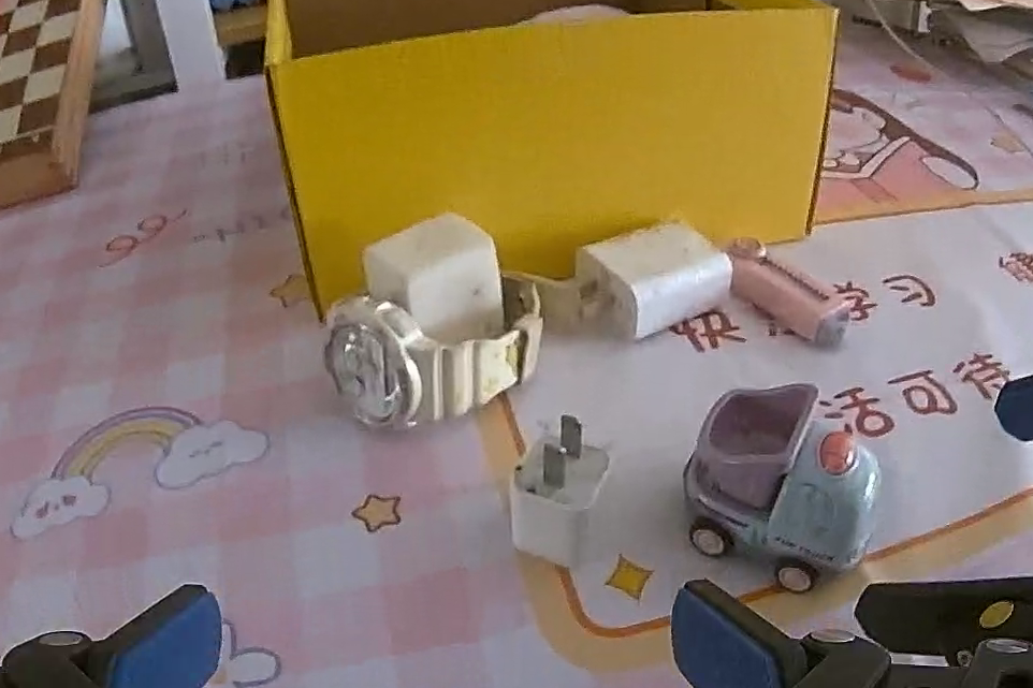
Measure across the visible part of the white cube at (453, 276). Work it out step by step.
Actual size ≈ 4.9 cm
Edge pixels: (369, 294), (500, 267)
Size in the image = √((500 − 369)² + (294 − 267)²) = 134 px
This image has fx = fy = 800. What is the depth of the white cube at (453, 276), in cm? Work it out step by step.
Distance from the camera = focal length × actual size / size in the image = 800 × 4.9 / 134 = 29.3 cm
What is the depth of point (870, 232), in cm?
36.7
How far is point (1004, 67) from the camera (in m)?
0.557
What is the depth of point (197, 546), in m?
0.258
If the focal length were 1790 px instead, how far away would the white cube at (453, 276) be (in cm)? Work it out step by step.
Distance from the camera = focal length × actual size / size in the image = 1790 × 4.9 / 134 = 65.5 cm
